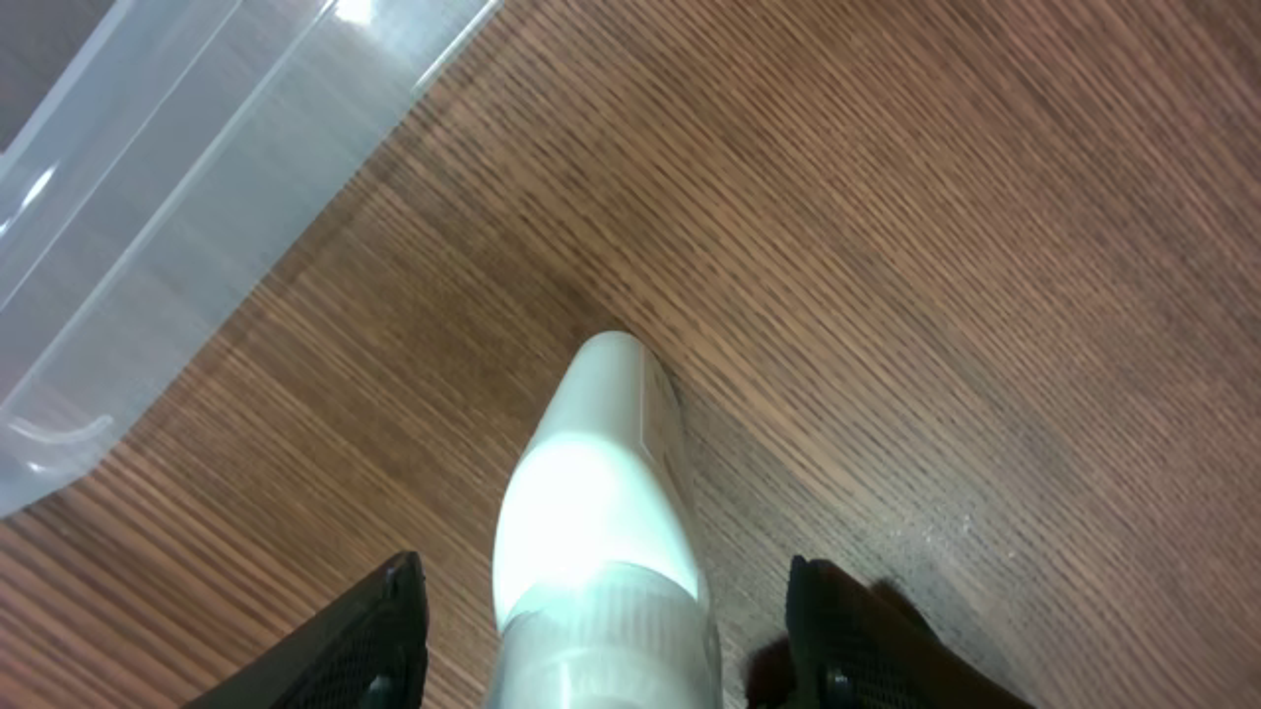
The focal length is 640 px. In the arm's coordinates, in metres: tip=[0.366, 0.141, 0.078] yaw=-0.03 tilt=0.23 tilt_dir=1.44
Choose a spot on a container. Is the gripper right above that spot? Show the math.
Container: at (211, 109)
Where the gripper would land: (623, 586)
Error right in the image: about -0.109 m
Error up in the image: about 0.082 m
Image right, in the arm's axes = (cos(yaw), sin(yaw)) = (cos(-0.03), sin(-0.03)) = (1.000, -0.030)
Image up, in the arm's axes = (-sin(yaw), cos(yaw)) = (0.030, 1.000)
Move = error right * image right + error up * image up = -0.109 * (1.000, -0.030) + 0.082 * (0.030, 1.000) = (-0.107, 0.085) m
New position = tip + move = (0.366, 0.141) + (-0.107, 0.085) = (0.259, 0.226) m
Length of the move = sqrt((-0.107)^2 + 0.085^2) = 0.137 m
Lined up (within 0.02 m)? 0.137 >= 0.02, so no
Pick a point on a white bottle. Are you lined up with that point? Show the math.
White bottle: at (597, 578)
Where the gripper would land: (623, 586)
Error right in the image: about -0.004 m
Error up in the image: about 0.006 m
Image right, in the arm's axes = (cos(yaw), sin(yaw)) = (cos(-0.03), sin(-0.03)) = (1.000, -0.030)
Image up, in the arm's axes = (-sin(yaw), cos(yaw)) = (0.030, 1.000)
Move = error right * image right + error up * image up = -0.004 * (1.000, -0.030) + 0.006 * (0.030, 1.000) = (-0.004, 0.006) m
New position = tip + move = (0.366, 0.141) + (-0.004, 0.006) = (0.362, 0.147) m
Length of the move = sqrt((-0.004)^2 + 0.006^2) = 0.007 m
Lined up (within 0.02 m)? 0.007 < 0.02, so yes
